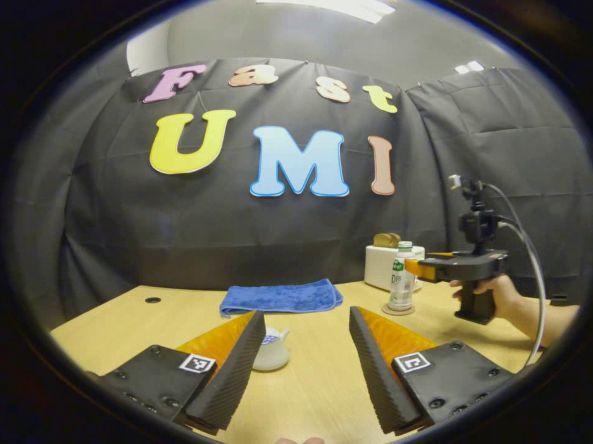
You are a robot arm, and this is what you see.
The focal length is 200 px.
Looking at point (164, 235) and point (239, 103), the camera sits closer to point (164, 235).
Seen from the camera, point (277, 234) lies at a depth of 27.7 inches.
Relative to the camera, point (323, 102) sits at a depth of 31.2 inches.
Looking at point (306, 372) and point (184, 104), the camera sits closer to point (306, 372).
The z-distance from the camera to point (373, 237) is 30.7 inches.
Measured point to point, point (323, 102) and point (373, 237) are 29.9 inches apart.
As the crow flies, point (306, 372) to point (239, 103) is 41.5 inches.
